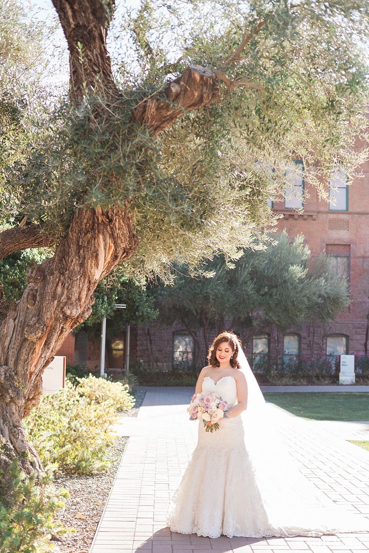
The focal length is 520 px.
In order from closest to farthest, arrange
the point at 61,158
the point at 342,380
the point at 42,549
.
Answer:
the point at 42,549 → the point at 61,158 → the point at 342,380

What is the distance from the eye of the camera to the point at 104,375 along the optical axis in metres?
16.8

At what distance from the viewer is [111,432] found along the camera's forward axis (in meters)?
9.65

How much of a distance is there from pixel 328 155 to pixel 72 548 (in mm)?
4504

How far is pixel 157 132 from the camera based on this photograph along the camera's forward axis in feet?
15.1

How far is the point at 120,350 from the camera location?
2819 centimetres

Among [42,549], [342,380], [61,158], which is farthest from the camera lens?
[342,380]

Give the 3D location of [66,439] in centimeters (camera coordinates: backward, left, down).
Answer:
(-694, 156, 216)

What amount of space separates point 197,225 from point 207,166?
0.59 meters

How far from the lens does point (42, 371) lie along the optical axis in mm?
5039

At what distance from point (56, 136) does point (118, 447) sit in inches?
244

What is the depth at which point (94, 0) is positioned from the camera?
191 inches

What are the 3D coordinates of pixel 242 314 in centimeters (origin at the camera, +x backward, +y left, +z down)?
(-2194, -244, 160)

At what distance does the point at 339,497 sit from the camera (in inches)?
248

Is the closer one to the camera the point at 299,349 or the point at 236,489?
the point at 236,489

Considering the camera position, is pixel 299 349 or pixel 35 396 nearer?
pixel 35 396

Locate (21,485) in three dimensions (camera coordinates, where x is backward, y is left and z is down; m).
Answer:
(-3.75, 1.17, 1.49)

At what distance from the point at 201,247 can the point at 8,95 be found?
108 inches

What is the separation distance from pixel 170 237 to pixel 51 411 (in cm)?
356

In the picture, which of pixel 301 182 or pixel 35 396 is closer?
pixel 35 396

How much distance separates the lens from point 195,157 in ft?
16.6

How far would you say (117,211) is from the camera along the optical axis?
469cm

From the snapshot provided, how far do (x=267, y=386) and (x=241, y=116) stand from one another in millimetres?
20399
